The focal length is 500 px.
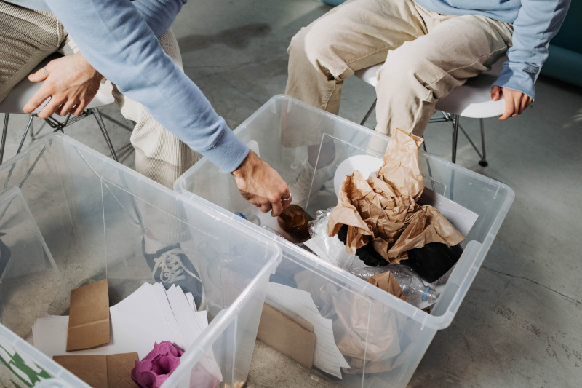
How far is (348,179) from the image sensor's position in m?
0.98

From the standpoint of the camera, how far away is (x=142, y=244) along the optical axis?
1.09m

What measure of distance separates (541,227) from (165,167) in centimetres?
108

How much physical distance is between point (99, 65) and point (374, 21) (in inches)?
27.9

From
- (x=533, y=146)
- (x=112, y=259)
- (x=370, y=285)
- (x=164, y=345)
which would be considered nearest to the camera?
(x=370, y=285)

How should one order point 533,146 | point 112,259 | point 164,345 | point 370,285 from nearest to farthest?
point 370,285, point 164,345, point 112,259, point 533,146

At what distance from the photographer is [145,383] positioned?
3.04 ft

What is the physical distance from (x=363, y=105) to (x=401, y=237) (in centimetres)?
99

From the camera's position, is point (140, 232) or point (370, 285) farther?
point (140, 232)

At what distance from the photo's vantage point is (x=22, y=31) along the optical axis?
106 centimetres

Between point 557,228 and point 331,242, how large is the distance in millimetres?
808

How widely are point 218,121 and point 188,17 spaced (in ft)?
5.19

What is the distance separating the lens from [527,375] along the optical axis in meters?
1.10

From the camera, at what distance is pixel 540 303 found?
4.12ft

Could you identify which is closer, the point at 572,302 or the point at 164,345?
the point at 164,345

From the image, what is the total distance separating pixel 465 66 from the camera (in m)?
1.13

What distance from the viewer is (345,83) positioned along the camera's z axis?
197cm

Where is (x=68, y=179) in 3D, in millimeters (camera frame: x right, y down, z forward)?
(-469, -31, 1048)

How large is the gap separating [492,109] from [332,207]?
0.42m

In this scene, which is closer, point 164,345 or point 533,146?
point 164,345

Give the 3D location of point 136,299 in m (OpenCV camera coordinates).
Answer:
(-0.34, 0.23, 1.10)

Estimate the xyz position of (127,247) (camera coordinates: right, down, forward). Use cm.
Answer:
(-37, 12, 112)

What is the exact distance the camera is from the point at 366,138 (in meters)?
1.10
